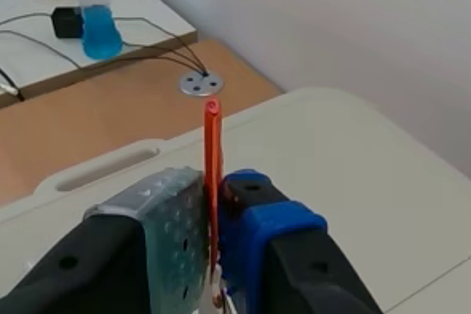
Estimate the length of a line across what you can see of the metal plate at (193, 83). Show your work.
True span ≈ 7.4 cm
Edges: (179, 82), (222, 86)
Apparent span = sqrt((222 - 179)^2 + (86 - 82)^2) = 43 px
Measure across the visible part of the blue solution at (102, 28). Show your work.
True span ≈ 9.3 cm
Edges: (102, 5), (102, 59)
Apparent span = 59 - 5 = 54 px
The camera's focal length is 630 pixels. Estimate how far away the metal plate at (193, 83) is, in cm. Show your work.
Depth = focal length * true span / apparent span = 630 * 7.4 / 43 = 108.4 cm
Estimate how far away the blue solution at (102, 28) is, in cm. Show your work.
Depth = focal length * true span / apparent span = 630 * 9.3 / 54 = 108.5 cm
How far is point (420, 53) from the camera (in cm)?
77.6
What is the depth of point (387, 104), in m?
0.86
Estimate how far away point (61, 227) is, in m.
0.53
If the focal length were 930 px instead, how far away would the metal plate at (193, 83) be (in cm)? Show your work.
Depth = focal length * true span / apparent span = 930 * 7.4 / 43 = 160.0 cm
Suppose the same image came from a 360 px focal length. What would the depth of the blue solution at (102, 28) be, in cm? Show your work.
Depth = focal length * true span / apparent span = 360 * 9.3 / 54 = 62.0 cm
